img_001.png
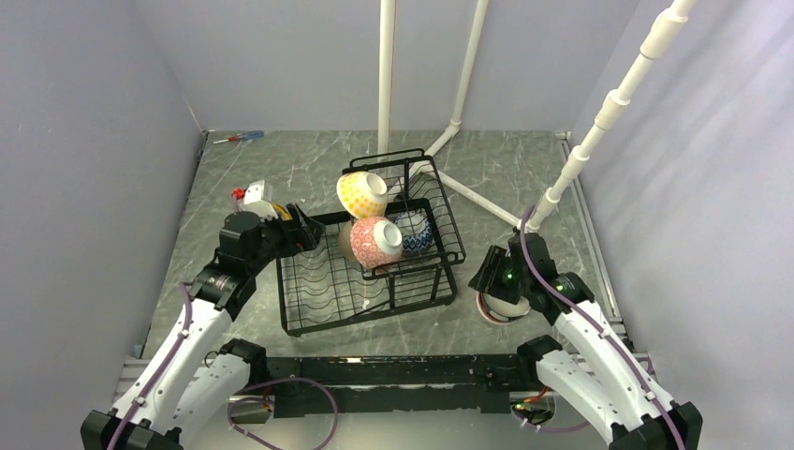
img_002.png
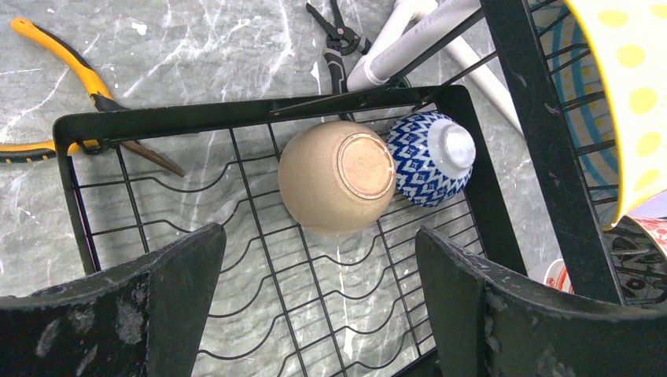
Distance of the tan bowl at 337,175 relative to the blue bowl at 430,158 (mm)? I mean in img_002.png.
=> 130 mm.
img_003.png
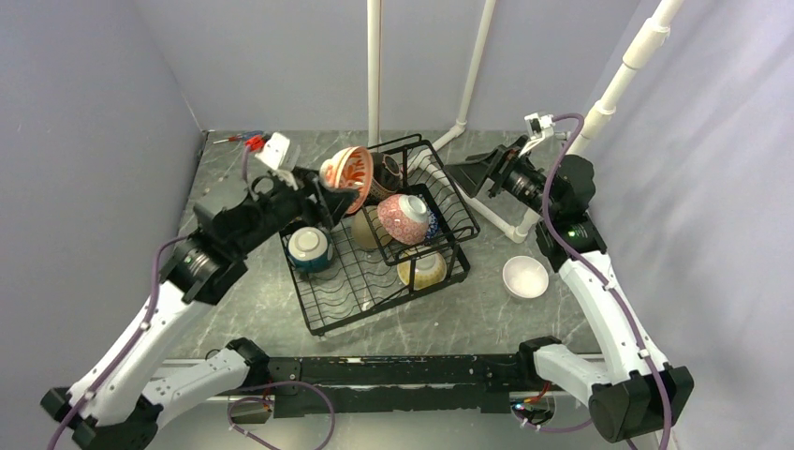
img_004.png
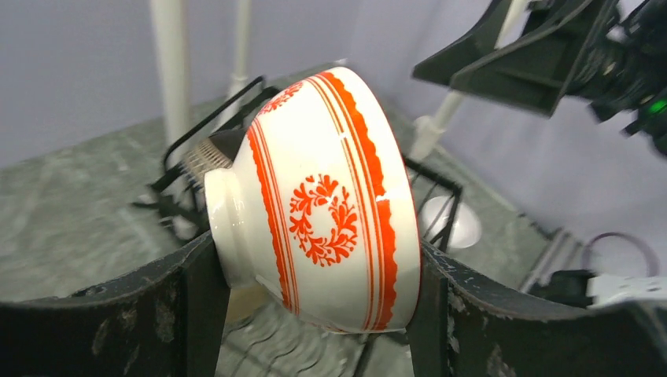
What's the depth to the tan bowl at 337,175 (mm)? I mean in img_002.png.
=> 277 mm.
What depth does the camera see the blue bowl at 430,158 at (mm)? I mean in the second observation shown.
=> 358 mm.
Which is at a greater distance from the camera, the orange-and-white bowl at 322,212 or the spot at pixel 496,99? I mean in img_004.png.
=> The spot at pixel 496,99.
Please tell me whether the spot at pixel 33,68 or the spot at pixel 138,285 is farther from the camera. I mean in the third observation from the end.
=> The spot at pixel 33,68.
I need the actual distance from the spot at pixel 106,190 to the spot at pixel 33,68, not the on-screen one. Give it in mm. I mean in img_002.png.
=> 109 mm.
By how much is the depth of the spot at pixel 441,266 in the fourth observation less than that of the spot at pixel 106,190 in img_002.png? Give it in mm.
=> 180 mm.
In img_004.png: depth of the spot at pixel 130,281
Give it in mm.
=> 76 mm.
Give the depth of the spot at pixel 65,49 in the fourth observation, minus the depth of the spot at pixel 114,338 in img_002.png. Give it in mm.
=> 422 mm.
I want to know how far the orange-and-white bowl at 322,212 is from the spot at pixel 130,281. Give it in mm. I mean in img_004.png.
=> 50 mm.
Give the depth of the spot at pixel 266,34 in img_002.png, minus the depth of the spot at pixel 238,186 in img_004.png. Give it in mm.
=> 257 mm.
